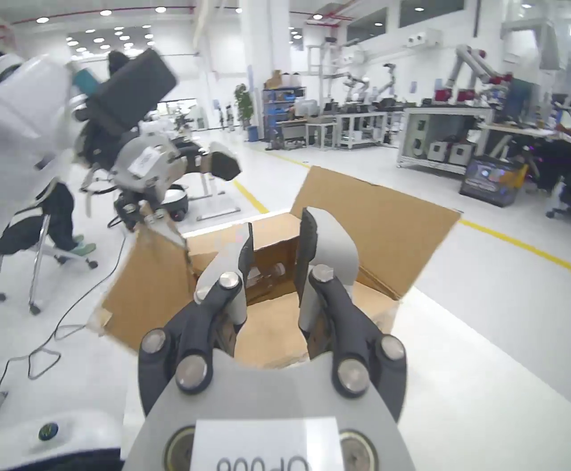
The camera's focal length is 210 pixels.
Question: Between point (471,159) and point (462,293), which is at greater depth?
Answer: That's point (471,159).

Question: dist point (490,122) to point (284,267), in cm?
Answer: About 310.1 cm.

Question: Of the two, point (476,238) and point (83,435), which one is farther back?
Answer: Probably point (476,238).

Question: Estimate the real-world distance between point (476,238) and point (65,415). [cm]
Answer: About 241.6 cm.

Question: Estimate how far from the lens point (284,267) is. [cm]
Answer: The depth is 49.8 cm.

Question: Is point (65,415) farther from the camera than point (490,122), or is it the other way around?
Answer: Point (490,122) lies farther out.

